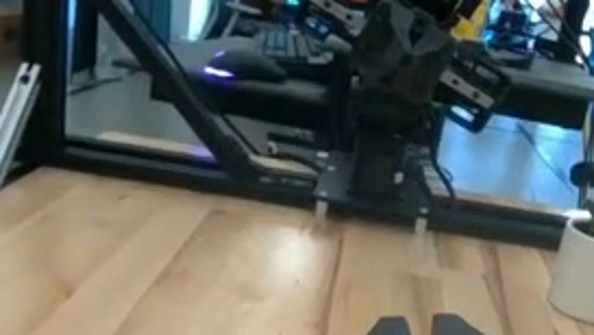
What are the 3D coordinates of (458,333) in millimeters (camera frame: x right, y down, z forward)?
(22, 23, 94)

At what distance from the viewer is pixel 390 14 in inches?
22.10

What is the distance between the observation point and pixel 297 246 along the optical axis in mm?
659

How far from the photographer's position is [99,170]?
79.1cm

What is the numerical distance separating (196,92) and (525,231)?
0.39 metres

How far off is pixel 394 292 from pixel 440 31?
218 millimetres

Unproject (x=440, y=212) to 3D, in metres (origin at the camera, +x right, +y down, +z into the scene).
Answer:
(0.159, 0.050, 0.766)

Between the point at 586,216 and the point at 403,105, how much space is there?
21.8 cm

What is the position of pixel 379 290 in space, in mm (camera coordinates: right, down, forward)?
(71, 105, 589)

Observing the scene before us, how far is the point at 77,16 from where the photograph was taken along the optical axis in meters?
0.83

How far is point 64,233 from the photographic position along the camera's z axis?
24.38 inches

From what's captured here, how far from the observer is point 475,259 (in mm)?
687

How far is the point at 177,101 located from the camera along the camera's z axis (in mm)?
765

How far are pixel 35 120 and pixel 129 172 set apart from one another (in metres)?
0.11

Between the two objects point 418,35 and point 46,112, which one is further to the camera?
point 46,112

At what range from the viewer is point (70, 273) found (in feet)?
1.80

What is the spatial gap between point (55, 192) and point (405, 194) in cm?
35.8

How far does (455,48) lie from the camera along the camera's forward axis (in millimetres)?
571

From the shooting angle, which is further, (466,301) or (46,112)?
(46,112)

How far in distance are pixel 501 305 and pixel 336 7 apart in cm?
28.6
